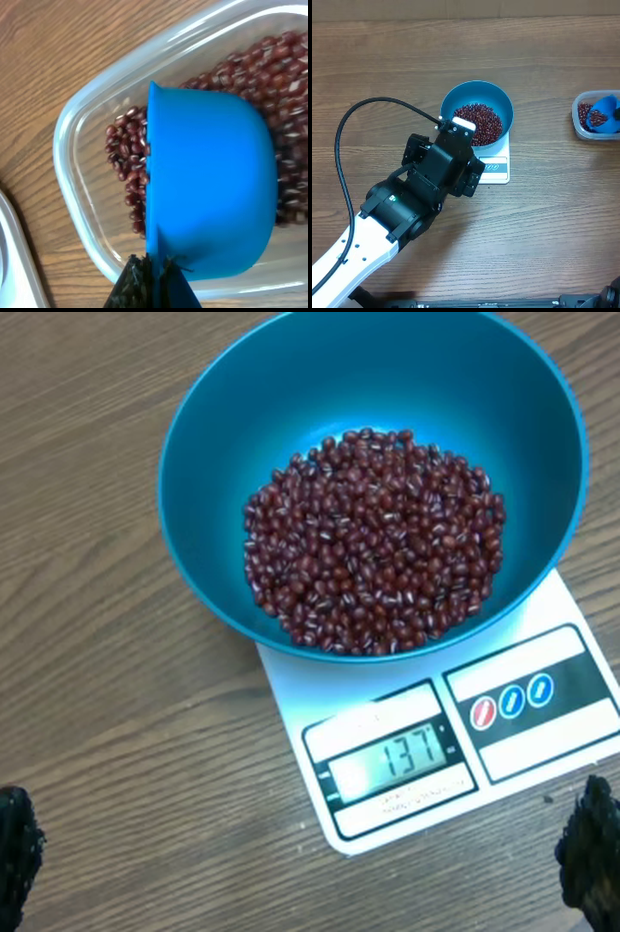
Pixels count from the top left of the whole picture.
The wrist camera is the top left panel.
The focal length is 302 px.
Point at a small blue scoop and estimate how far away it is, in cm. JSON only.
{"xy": [210, 176], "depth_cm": 10.7}
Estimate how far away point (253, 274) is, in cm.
20.3
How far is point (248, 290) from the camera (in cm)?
20.4
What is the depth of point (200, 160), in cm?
10.8
